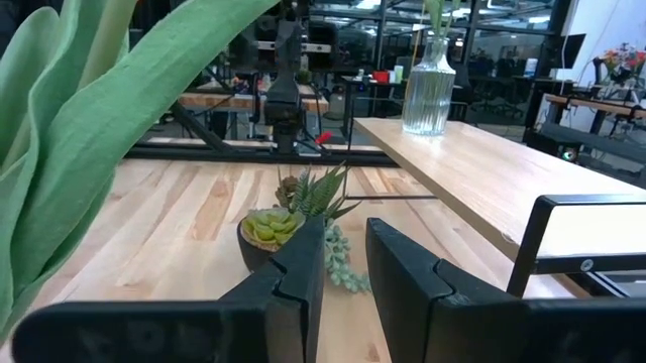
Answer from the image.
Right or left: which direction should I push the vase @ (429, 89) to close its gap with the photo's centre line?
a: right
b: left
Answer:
b
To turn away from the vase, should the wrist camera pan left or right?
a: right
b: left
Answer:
b
